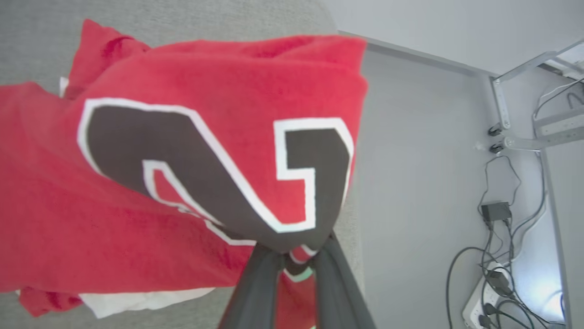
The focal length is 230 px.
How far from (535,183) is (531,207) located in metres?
0.118

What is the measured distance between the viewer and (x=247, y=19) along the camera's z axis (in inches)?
10.57

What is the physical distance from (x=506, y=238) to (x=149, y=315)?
4.250ft

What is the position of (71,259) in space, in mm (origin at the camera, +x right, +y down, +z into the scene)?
(-118, 51, 117)

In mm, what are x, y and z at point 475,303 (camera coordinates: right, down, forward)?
(640, 483, 758)

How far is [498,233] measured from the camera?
915mm

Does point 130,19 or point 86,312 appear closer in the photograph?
point 86,312

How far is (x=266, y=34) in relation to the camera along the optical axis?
272 mm

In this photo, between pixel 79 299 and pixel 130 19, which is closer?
pixel 79 299

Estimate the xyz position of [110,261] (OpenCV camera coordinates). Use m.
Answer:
(-0.097, 0.052, 0.119)

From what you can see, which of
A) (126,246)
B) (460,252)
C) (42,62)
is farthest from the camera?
(460,252)

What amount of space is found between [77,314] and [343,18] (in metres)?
0.820

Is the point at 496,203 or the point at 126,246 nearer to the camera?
the point at 126,246

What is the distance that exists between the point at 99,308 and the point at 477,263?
44.58 inches

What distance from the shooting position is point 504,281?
816 mm

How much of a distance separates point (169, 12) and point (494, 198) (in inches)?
47.95

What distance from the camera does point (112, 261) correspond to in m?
0.119

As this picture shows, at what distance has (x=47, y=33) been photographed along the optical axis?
179 mm

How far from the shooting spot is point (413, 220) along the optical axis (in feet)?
2.502

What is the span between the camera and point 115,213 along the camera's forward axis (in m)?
0.120

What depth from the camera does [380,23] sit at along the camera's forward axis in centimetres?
71.8

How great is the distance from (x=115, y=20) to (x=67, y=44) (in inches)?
1.84

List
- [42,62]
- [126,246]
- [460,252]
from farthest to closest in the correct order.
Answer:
[460,252]
[42,62]
[126,246]
